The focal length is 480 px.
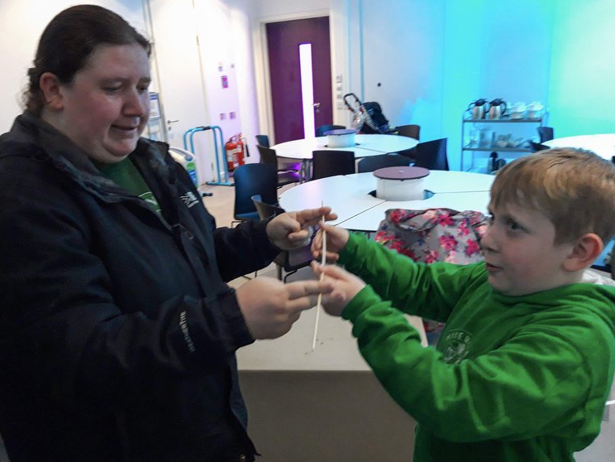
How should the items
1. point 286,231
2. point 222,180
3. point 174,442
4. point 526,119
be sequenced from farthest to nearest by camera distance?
point 222,180 > point 526,119 > point 286,231 > point 174,442

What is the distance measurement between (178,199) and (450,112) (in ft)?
21.7

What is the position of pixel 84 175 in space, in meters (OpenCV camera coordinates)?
(-0.43, -0.11, 0.94)

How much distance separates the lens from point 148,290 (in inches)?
37.6

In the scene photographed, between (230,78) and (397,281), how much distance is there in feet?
23.9

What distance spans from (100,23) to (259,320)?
0.67 metres

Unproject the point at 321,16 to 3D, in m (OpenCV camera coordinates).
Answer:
(0.24, -3.48, 7.69)

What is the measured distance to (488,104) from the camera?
6323 millimetres

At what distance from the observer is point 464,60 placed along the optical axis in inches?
267

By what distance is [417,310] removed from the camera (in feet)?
3.88

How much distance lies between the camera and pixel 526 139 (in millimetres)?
6328

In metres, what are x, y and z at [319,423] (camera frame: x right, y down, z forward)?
(0.05, 0.75, 1.87)

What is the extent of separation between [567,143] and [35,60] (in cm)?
460

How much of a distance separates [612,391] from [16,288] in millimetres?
2775

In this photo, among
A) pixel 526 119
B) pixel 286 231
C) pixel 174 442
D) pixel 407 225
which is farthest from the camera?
pixel 526 119

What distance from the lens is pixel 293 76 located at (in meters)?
8.25

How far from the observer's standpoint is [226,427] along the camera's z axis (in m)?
1.11

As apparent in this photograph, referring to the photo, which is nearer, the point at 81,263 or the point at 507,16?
the point at 81,263

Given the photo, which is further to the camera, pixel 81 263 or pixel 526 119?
pixel 526 119

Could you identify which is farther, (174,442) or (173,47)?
(173,47)

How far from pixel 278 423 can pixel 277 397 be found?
13 centimetres

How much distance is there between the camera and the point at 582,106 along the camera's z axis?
612 centimetres

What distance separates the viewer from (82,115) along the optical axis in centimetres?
98
